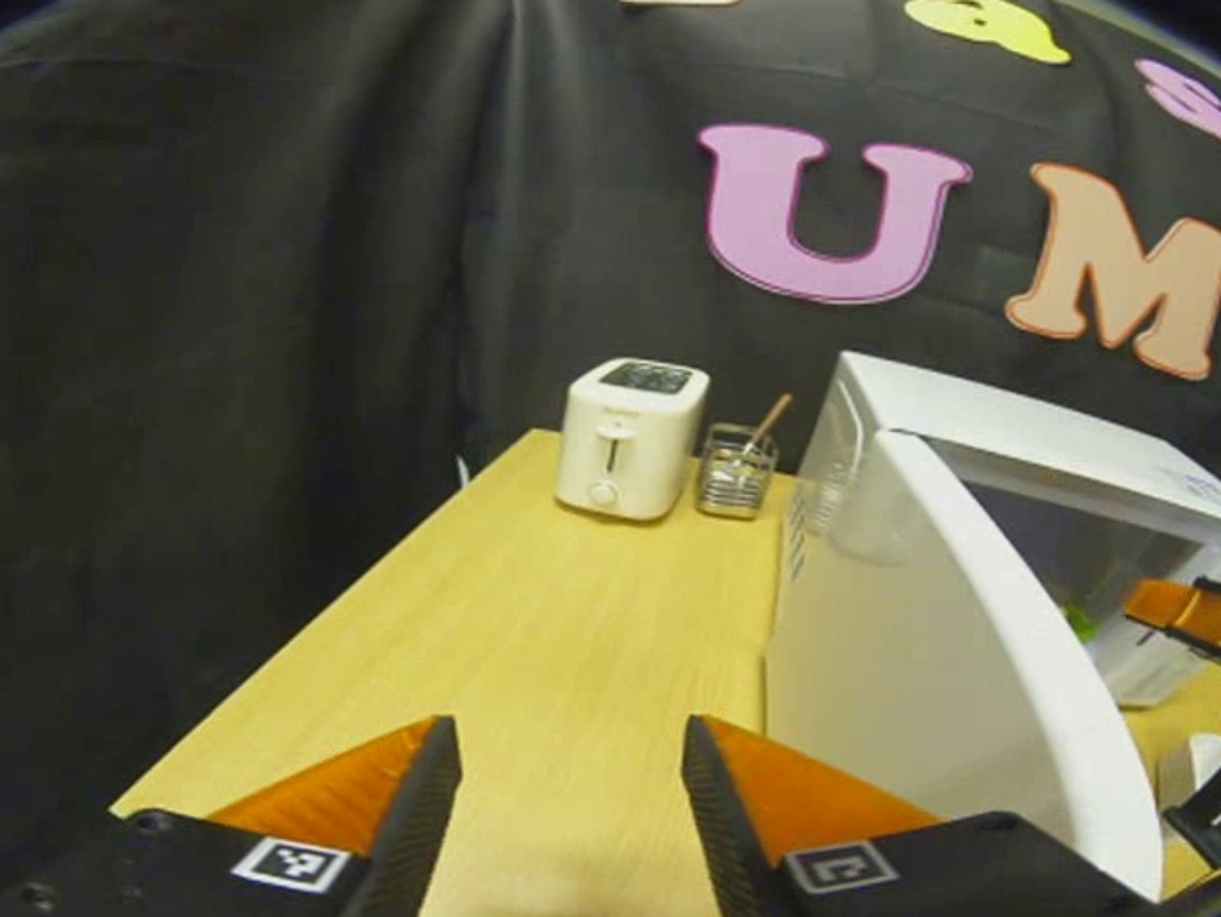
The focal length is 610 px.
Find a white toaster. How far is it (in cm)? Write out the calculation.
Position in the image: (632, 409)
Edge pixels: (564, 424), (692, 450)
Apparent size = sqrt((692 - 564)^2 + (450 - 424)^2) = 131 px
Actual size ≈ 12.8 cm
Distance = focal length * actual size / apparent size = 610 * 12.8 / 131 = 59.6 cm
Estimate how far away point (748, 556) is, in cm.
58.4
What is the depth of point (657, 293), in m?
0.71
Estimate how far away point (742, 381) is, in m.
0.73
